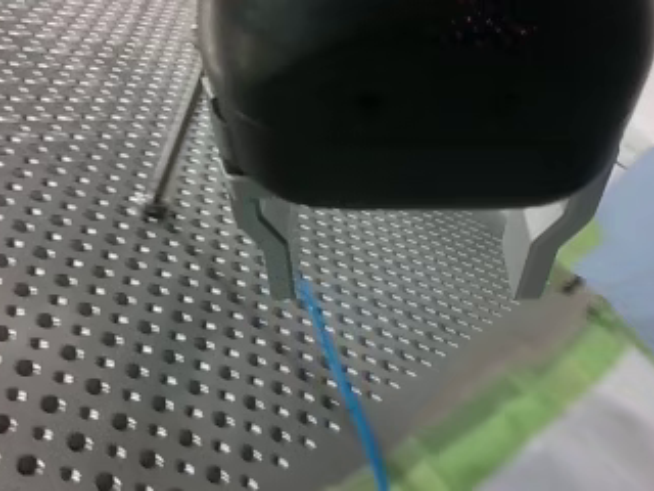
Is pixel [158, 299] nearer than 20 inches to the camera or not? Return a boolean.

true

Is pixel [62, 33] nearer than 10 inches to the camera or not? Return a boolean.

false

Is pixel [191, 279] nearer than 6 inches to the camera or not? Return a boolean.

false

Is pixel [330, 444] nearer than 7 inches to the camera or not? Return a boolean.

false

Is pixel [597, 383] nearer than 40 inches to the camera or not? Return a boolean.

true

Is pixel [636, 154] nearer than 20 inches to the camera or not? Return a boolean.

false

